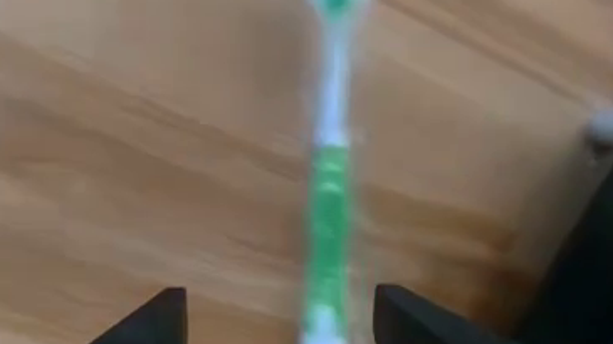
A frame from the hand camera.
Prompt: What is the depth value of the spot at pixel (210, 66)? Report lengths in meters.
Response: 0.15 meters

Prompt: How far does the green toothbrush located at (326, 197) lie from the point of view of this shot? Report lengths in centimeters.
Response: 16 centimeters

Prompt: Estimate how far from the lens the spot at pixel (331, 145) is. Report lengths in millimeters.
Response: 160 millimeters

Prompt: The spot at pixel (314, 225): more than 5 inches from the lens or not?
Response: yes

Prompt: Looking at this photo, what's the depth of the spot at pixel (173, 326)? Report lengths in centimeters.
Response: 8 centimeters

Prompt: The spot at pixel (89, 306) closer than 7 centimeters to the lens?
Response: no

